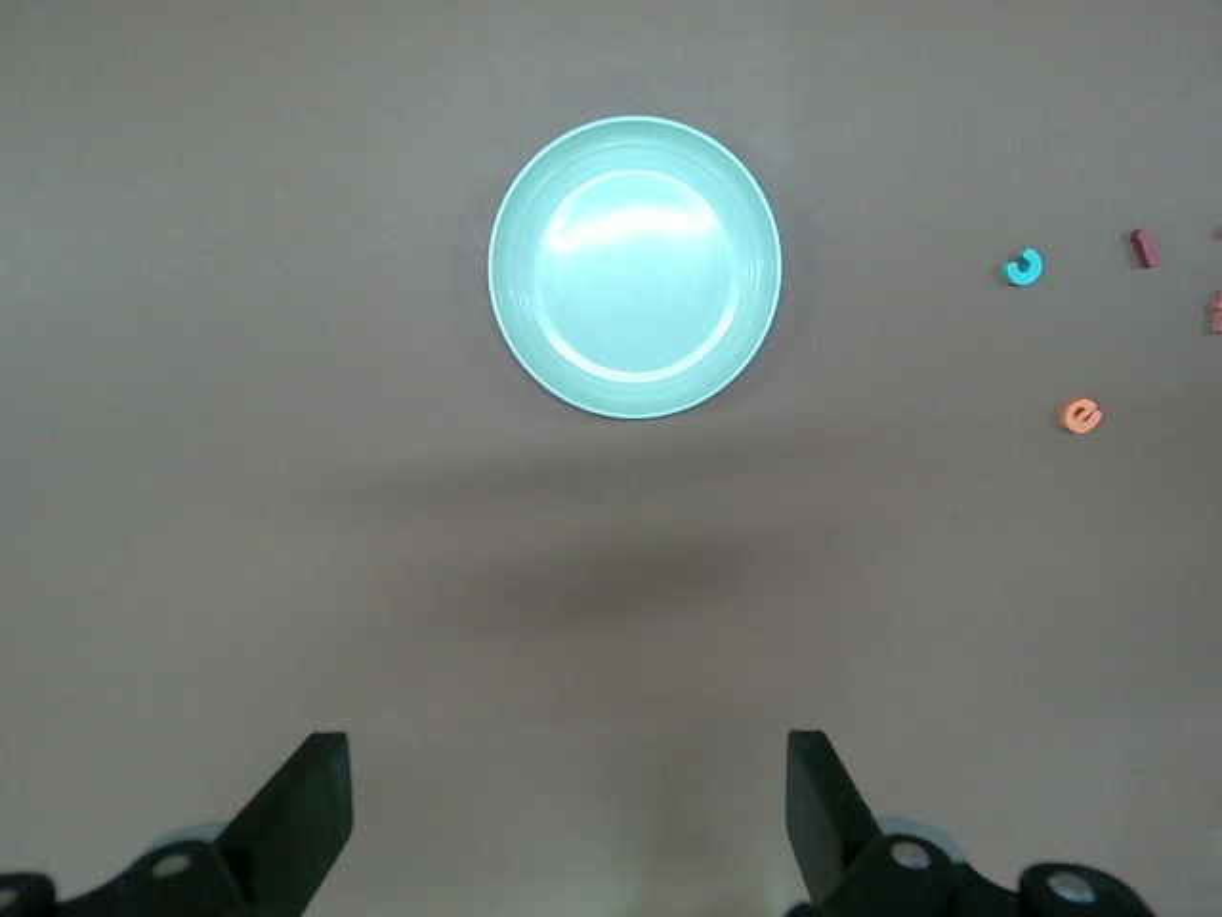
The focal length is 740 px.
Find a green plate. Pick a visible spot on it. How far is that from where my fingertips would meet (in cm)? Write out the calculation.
Where the fingertips would meet: pixel (570, 746), depth: about 16.4 cm
Green plate: pixel (634, 256), depth: about 51.4 cm
Forward = object depth - fingertip depth = 51.4 - 16.4 = 35.0 cm
Right of the fingertips: about 2.3 cm
Down from the fingertips: about -20.8 cm
Straight-line distance = sqrt(forward^2 + right^2 + down^2) = sqrt(35.0^2 + 2.3^2 + (-20.8)^2) = 40.8 cm
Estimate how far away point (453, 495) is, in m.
0.553
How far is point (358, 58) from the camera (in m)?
0.487
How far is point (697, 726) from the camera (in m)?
0.597
